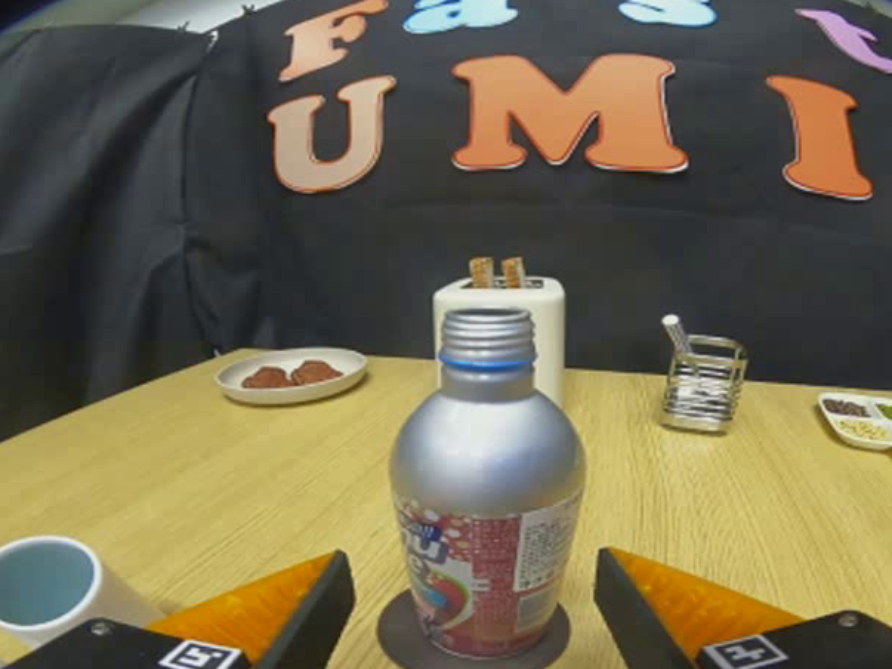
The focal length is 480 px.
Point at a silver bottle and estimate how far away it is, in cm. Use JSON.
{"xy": [487, 495], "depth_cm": 14.9}
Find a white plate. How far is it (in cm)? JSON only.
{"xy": [292, 375], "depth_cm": 65.4}
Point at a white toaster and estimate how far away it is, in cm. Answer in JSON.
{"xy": [551, 327], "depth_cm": 45.1}
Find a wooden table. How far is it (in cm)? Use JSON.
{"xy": [833, 539], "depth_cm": 24.3}
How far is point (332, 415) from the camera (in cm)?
53.7
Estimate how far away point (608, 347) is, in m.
0.726
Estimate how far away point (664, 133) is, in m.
0.575
